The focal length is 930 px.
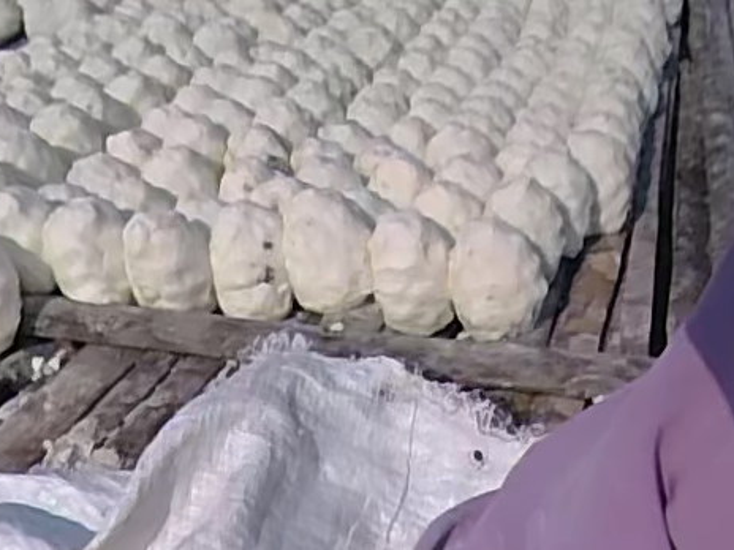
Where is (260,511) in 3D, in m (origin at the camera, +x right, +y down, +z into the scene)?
(-0.067, 0.149, 0.588)

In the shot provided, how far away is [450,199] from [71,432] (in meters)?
0.40

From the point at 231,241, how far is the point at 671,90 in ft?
2.64

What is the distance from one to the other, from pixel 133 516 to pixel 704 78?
1.12 metres

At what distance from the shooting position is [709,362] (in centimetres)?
22.8

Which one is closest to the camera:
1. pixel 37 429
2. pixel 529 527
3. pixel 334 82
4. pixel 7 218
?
pixel 529 527

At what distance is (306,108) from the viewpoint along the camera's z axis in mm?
1085

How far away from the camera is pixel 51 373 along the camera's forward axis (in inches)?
32.81

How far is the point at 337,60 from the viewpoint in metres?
1.23

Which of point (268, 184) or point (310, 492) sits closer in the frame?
point (310, 492)

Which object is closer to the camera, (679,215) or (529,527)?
(529,527)

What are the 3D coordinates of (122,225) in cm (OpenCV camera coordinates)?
(-22.2, -4.5, 85.7)

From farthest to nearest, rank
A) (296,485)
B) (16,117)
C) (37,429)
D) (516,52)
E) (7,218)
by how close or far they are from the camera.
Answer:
(516,52) → (16,117) → (7,218) → (37,429) → (296,485)

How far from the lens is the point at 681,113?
1354 millimetres

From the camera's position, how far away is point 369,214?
34.69 inches

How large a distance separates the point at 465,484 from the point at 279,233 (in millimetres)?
309

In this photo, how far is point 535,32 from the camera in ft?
4.53

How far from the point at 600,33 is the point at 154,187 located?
72.2 centimetres

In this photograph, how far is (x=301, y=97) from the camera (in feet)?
3.60

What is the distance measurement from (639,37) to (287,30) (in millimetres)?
507

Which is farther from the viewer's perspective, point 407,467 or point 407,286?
point 407,286

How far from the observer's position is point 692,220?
1.08 metres

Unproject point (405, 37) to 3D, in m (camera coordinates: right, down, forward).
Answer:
(0.057, -0.347, 1.349)
